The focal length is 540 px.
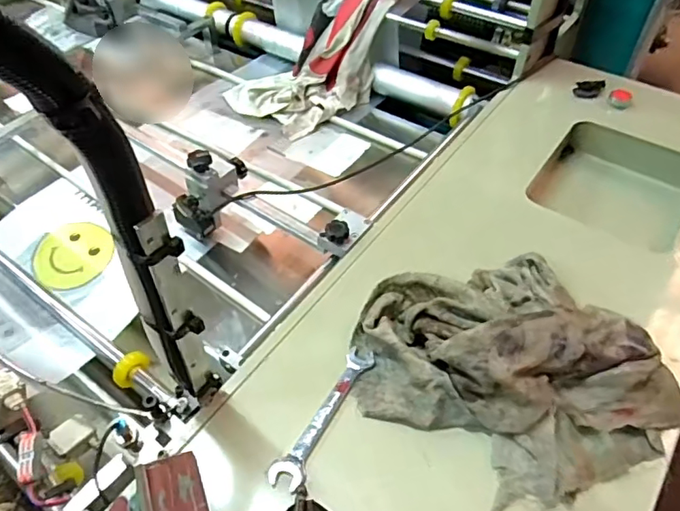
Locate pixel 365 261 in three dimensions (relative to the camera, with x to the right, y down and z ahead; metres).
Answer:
(0.028, 0.006, 0.593)

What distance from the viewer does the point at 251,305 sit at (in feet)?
2.176

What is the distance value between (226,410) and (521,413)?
9.70 inches

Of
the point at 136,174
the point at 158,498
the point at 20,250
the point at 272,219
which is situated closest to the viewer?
the point at 136,174

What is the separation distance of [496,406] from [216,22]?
905 mm

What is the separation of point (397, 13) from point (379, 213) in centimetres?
40.6

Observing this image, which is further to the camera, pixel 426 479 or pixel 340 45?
pixel 340 45

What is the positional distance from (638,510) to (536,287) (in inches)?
7.48

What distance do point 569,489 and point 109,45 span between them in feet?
3.477

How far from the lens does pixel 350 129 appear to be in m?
0.879

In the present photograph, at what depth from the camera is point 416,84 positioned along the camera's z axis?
0.904 meters

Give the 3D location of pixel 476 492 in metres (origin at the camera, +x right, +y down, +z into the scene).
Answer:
(0.106, 0.186, 0.436)

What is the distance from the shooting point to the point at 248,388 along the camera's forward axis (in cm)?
48.8

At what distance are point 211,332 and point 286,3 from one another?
0.639 meters

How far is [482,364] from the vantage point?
0.441m

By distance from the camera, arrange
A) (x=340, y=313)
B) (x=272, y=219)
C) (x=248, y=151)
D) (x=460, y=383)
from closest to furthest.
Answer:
(x=460, y=383), (x=340, y=313), (x=272, y=219), (x=248, y=151)

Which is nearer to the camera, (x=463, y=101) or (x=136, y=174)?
(x=136, y=174)

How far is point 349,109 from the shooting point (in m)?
0.911

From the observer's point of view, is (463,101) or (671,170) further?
(463,101)

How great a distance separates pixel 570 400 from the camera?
1.563 feet

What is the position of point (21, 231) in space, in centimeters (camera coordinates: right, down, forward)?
(-45.8, -3.5, 74.6)

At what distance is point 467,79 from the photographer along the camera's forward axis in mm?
967

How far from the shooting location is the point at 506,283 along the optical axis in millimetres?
509
